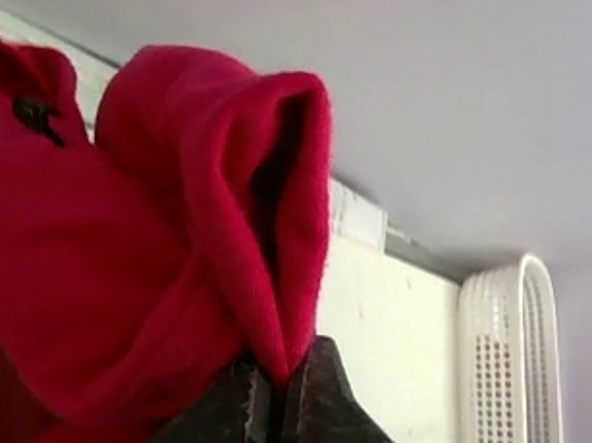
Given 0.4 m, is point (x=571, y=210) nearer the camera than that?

No

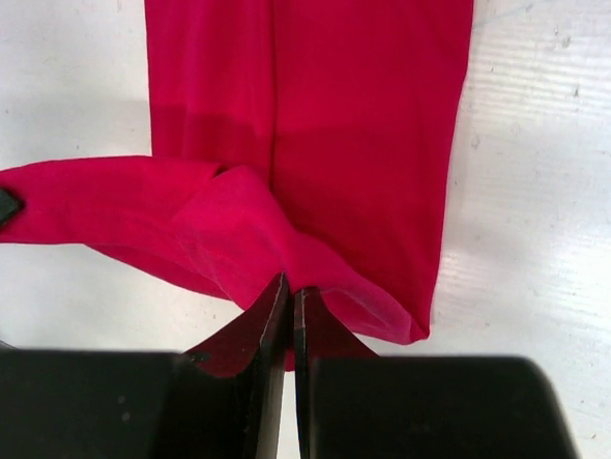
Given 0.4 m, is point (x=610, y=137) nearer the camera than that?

Yes

